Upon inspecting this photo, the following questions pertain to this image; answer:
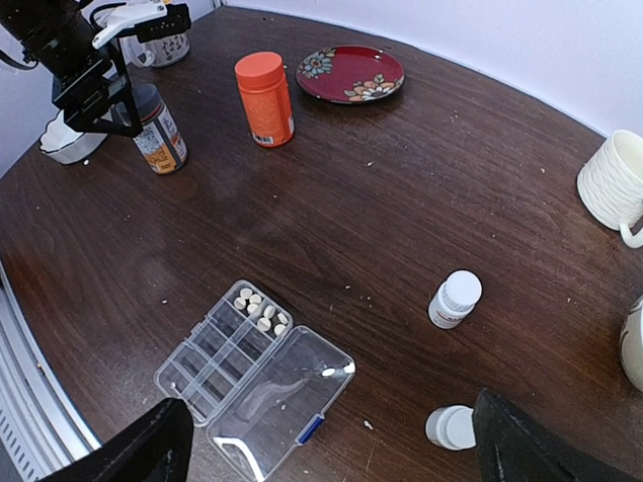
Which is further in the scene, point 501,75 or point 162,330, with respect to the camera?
point 501,75

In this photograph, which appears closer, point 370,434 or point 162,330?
point 370,434

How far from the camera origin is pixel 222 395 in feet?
0.86

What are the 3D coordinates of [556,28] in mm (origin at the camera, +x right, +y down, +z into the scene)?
(346, -313, 356)

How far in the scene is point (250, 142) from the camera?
41.6cm

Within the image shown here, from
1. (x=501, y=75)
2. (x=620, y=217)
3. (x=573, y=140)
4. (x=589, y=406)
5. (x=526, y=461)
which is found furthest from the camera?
(x=501, y=75)

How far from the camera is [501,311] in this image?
0.942 ft

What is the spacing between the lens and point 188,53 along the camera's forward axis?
22.32 inches

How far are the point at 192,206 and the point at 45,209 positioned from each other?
269mm

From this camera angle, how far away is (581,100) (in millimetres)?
409

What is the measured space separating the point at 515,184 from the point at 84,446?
1.799 ft

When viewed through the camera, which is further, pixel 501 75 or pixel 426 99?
pixel 501 75

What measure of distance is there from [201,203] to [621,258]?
0.50m

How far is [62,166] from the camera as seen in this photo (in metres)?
0.44

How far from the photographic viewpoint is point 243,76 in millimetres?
320

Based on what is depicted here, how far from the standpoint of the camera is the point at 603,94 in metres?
0.38

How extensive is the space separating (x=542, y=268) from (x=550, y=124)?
254mm

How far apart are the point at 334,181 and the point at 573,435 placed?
1.181ft

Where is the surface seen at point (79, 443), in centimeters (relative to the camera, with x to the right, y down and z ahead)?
(-24.2, 20.1, 24.2)

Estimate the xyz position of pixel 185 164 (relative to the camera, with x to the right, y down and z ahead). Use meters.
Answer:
(-0.173, -0.097, 0.407)

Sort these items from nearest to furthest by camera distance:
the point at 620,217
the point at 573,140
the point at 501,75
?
the point at 620,217 → the point at 573,140 → the point at 501,75

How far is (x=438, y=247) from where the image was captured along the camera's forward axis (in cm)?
32.5

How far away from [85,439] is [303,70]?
54.4 cm
